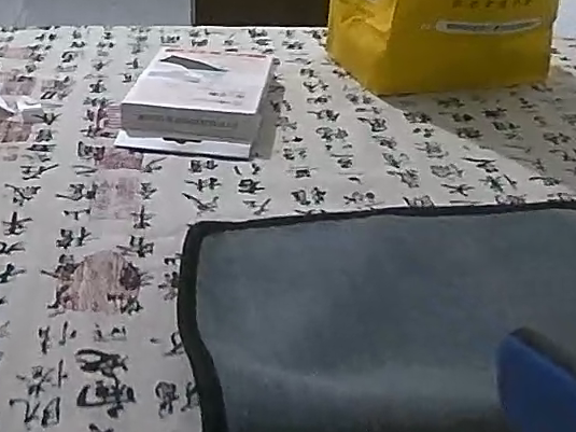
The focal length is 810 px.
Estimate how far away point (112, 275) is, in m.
0.409
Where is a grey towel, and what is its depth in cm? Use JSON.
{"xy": [341, 340], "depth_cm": 34.1}
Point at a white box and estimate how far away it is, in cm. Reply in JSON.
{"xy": [192, 93], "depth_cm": 57.0}
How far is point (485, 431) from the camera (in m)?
0.298
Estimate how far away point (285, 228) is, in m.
0.437
